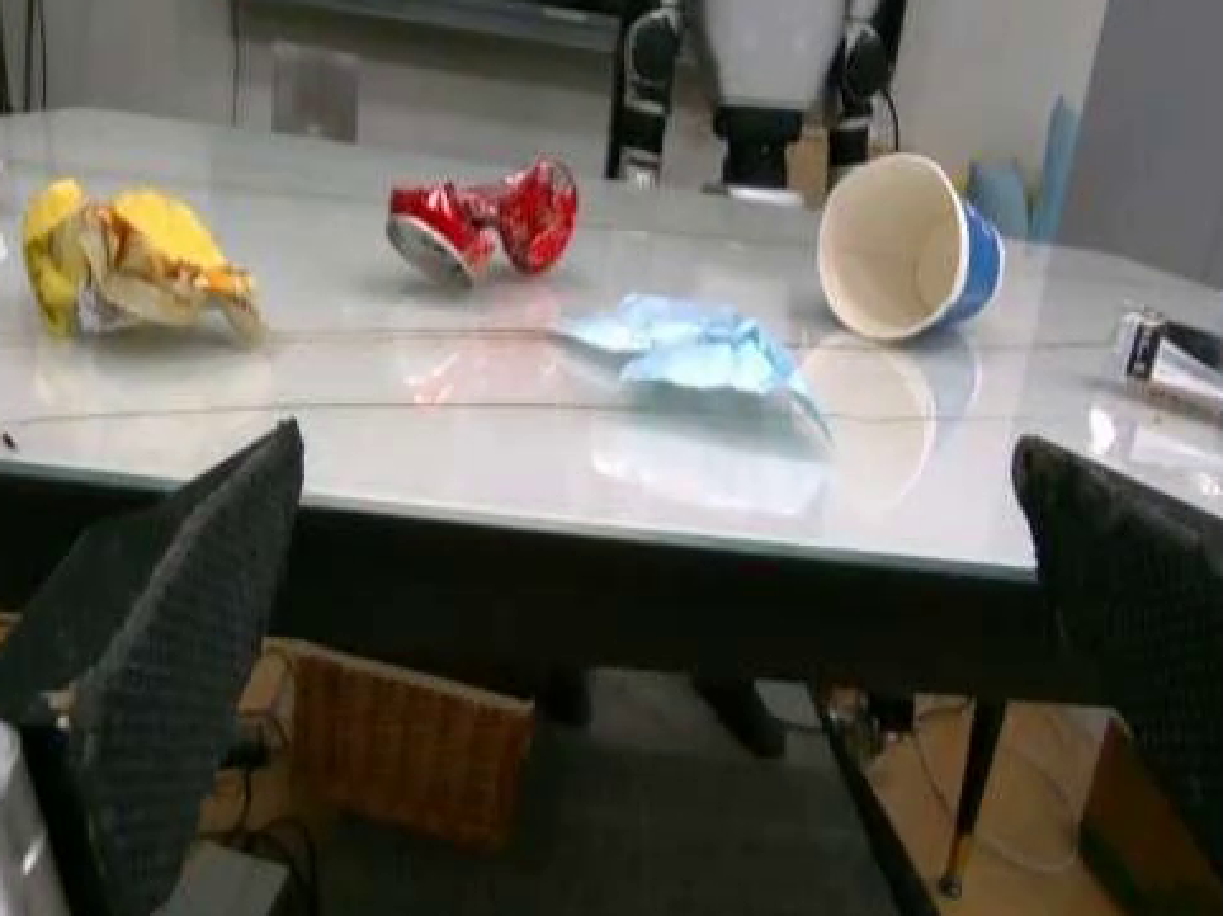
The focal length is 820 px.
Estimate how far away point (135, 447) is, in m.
0.253
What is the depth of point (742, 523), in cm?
26.5
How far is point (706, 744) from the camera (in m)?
1.304
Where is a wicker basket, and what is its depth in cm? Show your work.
Location: (409, 749)
Edges: (297, 721), (518, 779)
Size in pixels = sqrt((518 - 297)**2 + (779 - 721)**2) = 228 px
Real size ~ 28.8 cm
Depth = focal length * real size / size in pixels = 820 * 28.8 / 228 = 103.6 cm
